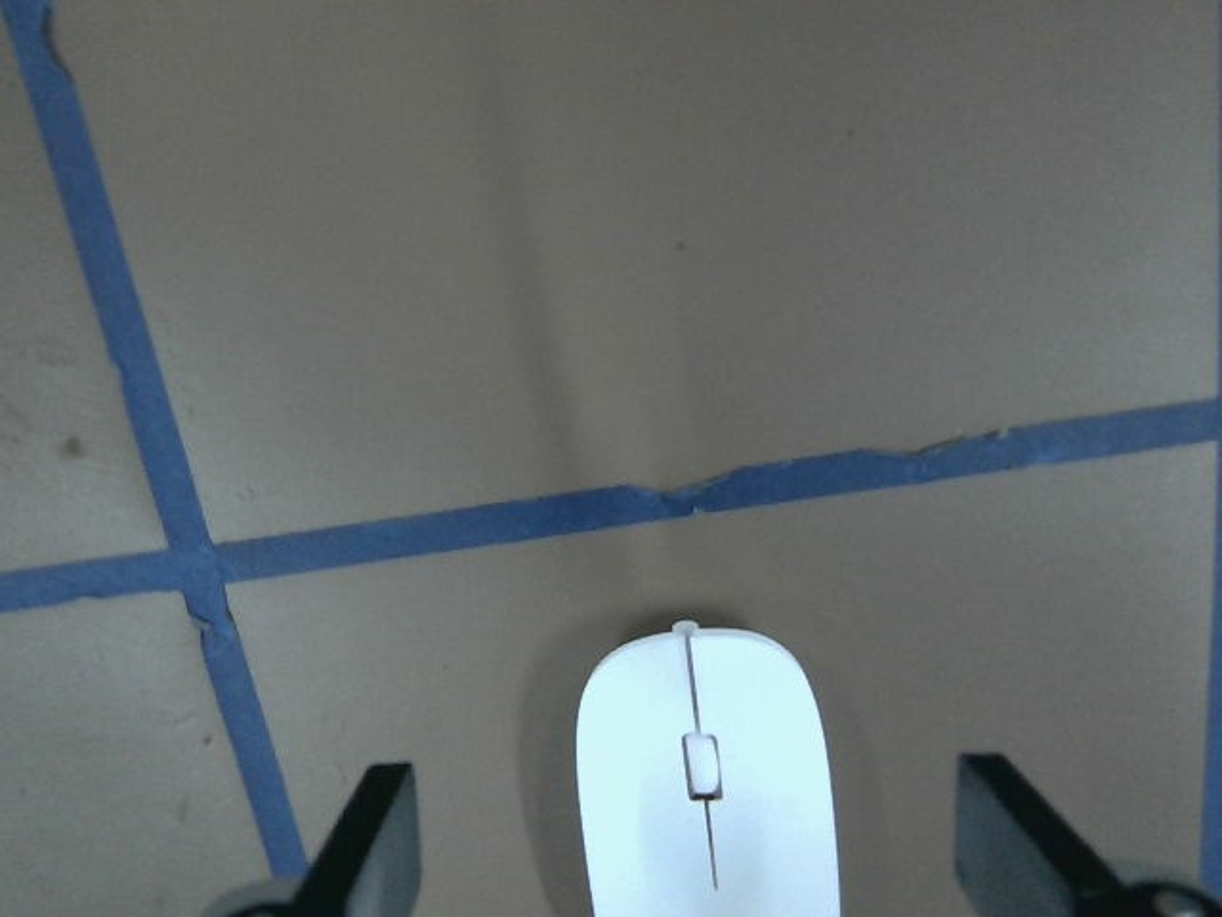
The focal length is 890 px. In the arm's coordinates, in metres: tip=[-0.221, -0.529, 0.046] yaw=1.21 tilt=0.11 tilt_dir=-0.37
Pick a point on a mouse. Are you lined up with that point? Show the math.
Mouse: pixel (707, 805)
Where the gripper would land: (668, 681)
Offset right in the picture ~ 0.008 m
Offset up in the picture ~ -0.028 m
Picture right, in the arm's axes = (cos(yaw), sin(yaw)) = (cos(1.21), sin(1.21)) = (0.353, 0.936)
Picture up, in the arm's axes = (-sin(yaw), cos(yaw)) = (-0.936, 0.353)
Move = offset right * picture right + offset up * picture up = 0.008 * (0.353, 0.936) + (-0.028) * (-0.936, 0.353) = (0.029, -0.002) m
Goal = tip + move = (-0.221, -0.529) + (0.029, -0.002) = (-0.192, -0.531) m
Length of the move = sqrt(0.029**2 + (-0.002)**2) = 0.029 m
Lined up (within 0.02 m)? 0.029 >= 0.02, so no
